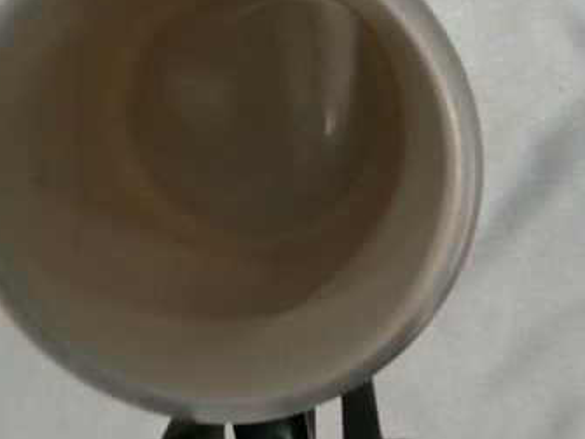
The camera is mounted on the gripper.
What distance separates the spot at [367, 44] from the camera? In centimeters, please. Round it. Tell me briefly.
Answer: From the viewpoint of this photo, the spot at [367, 44] is 16 cm away.
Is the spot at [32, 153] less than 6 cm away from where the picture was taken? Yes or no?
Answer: No
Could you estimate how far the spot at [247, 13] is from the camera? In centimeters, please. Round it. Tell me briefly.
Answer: The distance from the camera to the spot at [247, 13] is 16 cm.
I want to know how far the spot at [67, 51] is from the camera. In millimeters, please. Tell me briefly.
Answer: The spot at [67, 51] is at a depth of 138 mm.
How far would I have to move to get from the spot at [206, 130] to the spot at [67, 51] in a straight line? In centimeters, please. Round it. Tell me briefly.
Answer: Measured point to point, the spot at [206, 130] and the spot at [67, 51] are 4 cm apart.
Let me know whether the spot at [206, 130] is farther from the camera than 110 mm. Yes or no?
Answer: Yes
